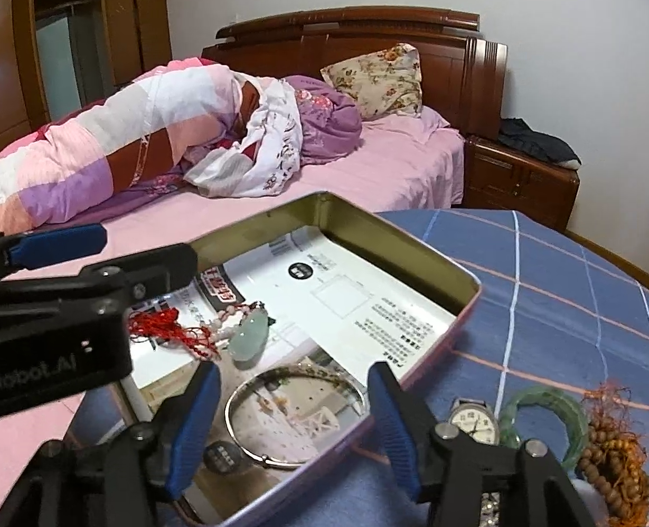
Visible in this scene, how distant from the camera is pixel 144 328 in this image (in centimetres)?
17.6

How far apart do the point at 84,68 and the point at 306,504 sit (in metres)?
3.50

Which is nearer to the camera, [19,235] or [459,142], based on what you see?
[19,235]

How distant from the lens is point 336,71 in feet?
4.53

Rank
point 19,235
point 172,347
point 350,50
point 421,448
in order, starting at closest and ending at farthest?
point 421,448 < point 19,235 < point 172,347 < point 350,50

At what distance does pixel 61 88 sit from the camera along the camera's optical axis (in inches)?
80.05

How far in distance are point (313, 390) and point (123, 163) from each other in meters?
0.67

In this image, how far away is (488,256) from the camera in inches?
10.56

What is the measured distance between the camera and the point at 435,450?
0.07 metres

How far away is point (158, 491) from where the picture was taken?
54mm

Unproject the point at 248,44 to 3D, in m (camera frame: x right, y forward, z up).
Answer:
(-0.453, 1.751, 1.466)

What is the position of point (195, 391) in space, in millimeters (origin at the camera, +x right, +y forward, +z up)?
(-41, 93, -41)

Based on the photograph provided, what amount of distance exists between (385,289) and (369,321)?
0.110 feet

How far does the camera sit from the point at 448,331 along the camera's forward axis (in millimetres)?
155

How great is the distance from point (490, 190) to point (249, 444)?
1.42m

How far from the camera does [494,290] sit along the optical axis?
23.7 cm

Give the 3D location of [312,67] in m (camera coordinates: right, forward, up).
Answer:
(-0.035, 1.555, 1.081)

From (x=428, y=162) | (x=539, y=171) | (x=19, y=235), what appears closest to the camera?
(x=19, y=235)

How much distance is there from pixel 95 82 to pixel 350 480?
3.25m

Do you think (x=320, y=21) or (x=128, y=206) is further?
(x=320, y=21)

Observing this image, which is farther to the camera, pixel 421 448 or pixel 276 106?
pixel 276 106

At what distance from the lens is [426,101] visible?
1329 mm

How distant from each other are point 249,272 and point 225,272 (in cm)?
1.8
